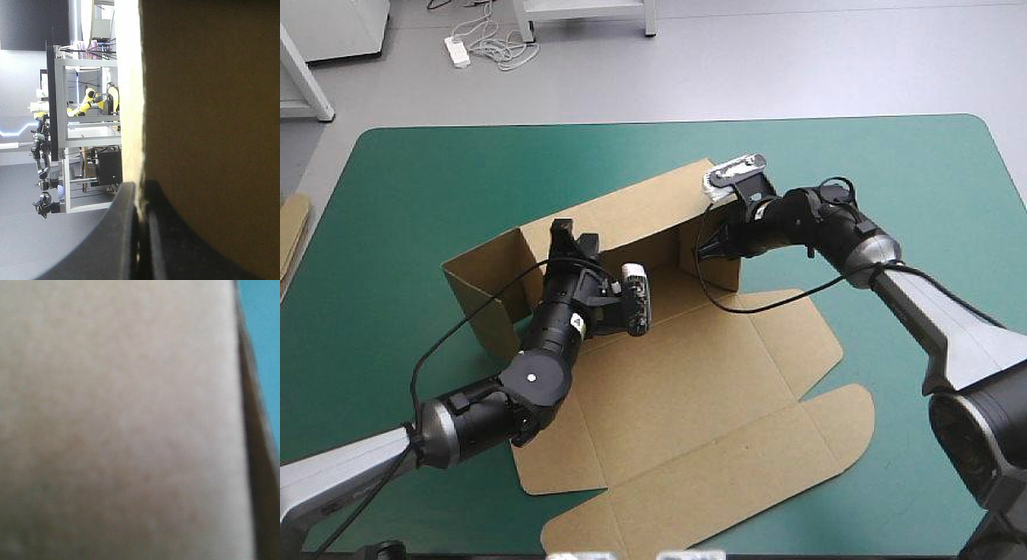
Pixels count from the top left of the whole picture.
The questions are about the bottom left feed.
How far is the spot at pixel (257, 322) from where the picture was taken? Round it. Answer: About 23 cm
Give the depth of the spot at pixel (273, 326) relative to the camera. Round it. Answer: About 23 cm
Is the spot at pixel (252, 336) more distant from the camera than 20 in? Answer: No
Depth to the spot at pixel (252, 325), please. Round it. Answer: About 23 cm
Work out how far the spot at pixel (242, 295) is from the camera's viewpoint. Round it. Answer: About 24 cm
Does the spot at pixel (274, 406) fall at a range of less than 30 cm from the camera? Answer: Yes
